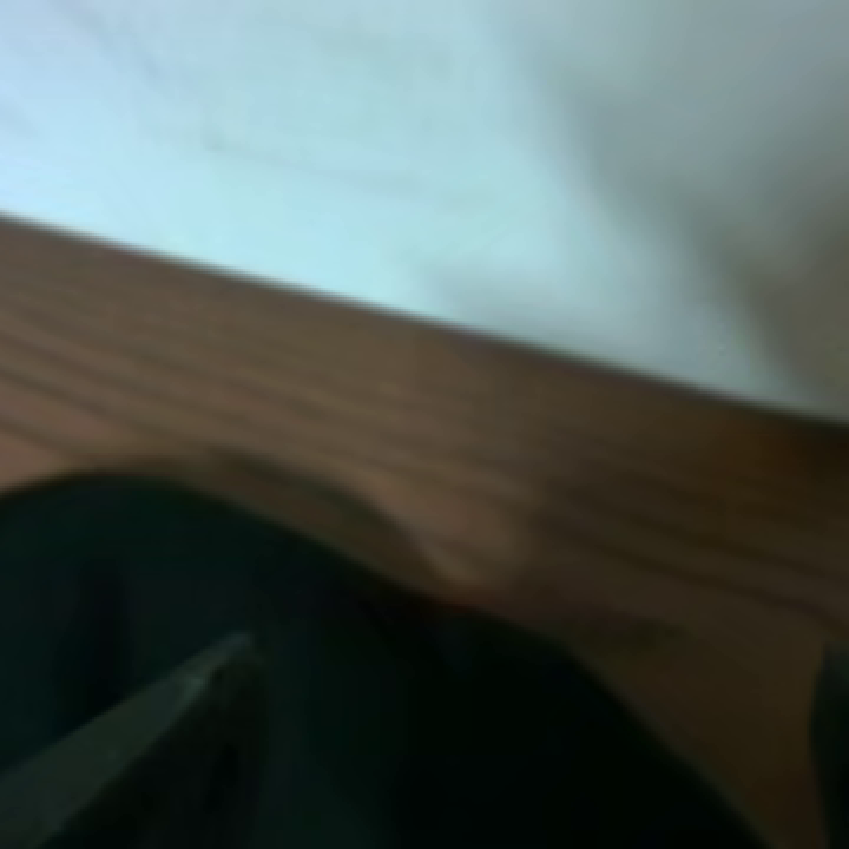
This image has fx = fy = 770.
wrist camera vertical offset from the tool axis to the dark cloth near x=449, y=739 down 2.3 inches
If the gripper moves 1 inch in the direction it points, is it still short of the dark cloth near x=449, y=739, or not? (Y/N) Y
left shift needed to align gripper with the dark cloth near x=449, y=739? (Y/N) Y
